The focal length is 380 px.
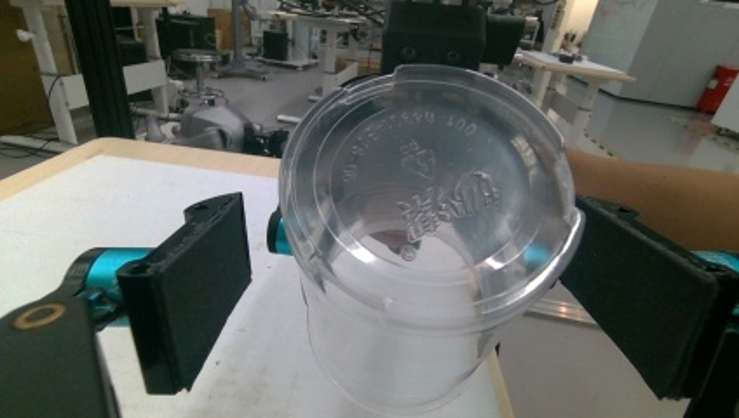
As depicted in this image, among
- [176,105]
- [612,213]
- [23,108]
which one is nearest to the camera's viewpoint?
[612,213]

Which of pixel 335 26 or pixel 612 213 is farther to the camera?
pixel 335 26

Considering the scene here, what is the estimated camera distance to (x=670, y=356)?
0.070 m

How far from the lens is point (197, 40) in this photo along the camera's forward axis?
352.1 centimetres

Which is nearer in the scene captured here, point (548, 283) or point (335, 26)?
point (548, 283)

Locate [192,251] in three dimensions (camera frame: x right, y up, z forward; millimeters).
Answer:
(-36, -9, 77)

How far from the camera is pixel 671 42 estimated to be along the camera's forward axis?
4.581 m

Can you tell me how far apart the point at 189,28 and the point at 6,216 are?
3676mm

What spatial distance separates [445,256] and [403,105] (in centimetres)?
3.8

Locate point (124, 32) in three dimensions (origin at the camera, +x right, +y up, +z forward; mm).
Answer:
(-1705, 1231, 2607)

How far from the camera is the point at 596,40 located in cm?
489.2

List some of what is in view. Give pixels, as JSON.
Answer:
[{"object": "clear lid", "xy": [427, 190]}]

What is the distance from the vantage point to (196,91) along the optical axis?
2.876m

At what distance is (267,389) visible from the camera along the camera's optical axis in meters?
0.254

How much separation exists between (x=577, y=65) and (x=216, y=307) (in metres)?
3.313

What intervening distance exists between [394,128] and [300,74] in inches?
191.46

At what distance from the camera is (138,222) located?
1.326ft

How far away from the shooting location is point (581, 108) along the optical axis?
306.5cm
